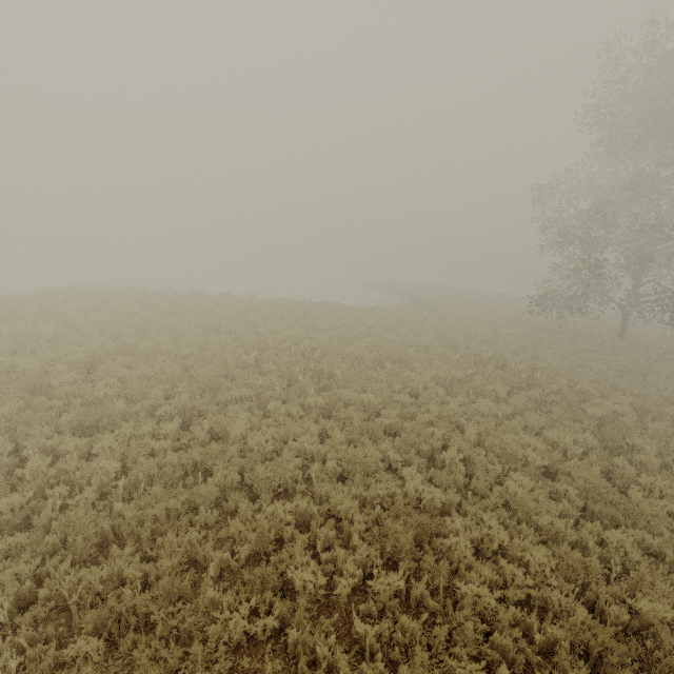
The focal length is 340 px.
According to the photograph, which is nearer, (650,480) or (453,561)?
(453,561)

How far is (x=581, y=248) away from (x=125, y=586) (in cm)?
2496

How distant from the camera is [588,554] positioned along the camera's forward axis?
622cm

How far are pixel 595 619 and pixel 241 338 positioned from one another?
13.2m

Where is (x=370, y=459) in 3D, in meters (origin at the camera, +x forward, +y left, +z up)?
(7.37, -0.73, -2.68)

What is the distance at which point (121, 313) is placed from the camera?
16.4 meters

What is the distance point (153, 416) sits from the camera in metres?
9.10

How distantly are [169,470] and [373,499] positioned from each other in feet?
13.5

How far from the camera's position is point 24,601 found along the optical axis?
4.51m

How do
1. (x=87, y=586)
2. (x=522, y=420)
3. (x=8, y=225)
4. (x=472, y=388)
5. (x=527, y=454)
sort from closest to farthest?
(x=87, y=586)
(x=527, y=454)
(x=522, y=420)
(x=472, y=388)
(x=8, y=225)

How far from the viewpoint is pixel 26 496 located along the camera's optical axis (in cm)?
567

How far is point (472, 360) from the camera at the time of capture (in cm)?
1504

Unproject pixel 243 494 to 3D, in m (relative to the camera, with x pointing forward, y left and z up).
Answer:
(6.34, 1.75, -2.96)

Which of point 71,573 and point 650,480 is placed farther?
point 650,480

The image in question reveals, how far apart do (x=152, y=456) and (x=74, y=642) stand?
368 centimetres

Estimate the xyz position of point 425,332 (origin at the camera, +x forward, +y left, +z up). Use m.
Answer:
(18.94, -5.00, 0.27)

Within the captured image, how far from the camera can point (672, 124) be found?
16.7 m

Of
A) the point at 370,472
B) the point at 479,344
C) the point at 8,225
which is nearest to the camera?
the point at 370,472

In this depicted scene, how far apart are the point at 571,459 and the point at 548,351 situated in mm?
10610

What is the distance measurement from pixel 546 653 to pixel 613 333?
27.4 m

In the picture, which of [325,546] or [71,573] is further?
[325,546]

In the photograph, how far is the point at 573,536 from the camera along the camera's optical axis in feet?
20.6

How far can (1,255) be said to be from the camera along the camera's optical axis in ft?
109
